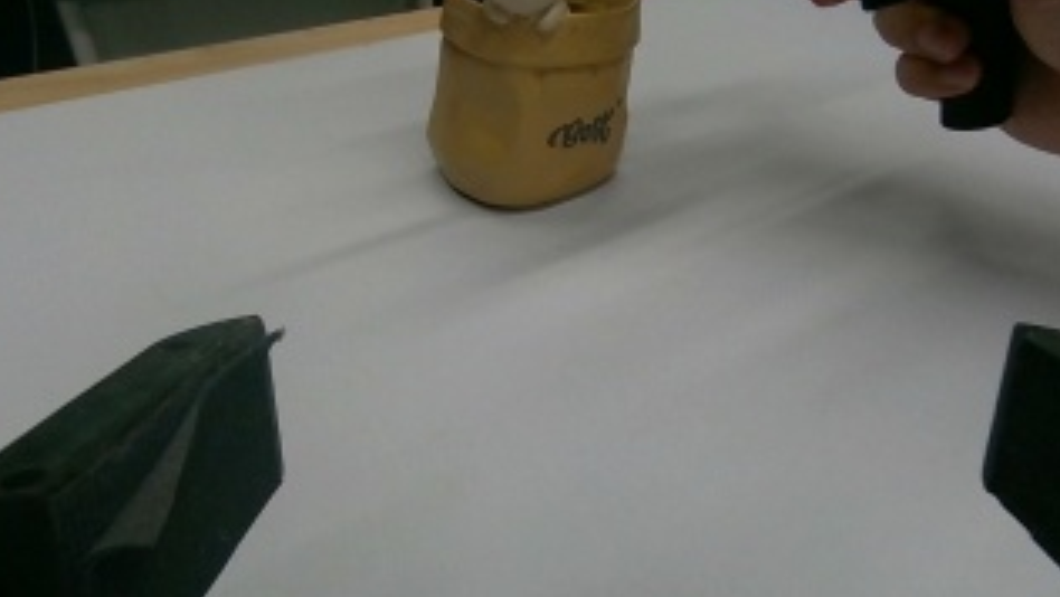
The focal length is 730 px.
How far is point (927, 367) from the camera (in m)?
0.242
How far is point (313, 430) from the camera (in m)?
0.201
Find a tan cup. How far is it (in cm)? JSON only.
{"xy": [528, 95], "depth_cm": 26.5}
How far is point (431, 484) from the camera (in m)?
0.190
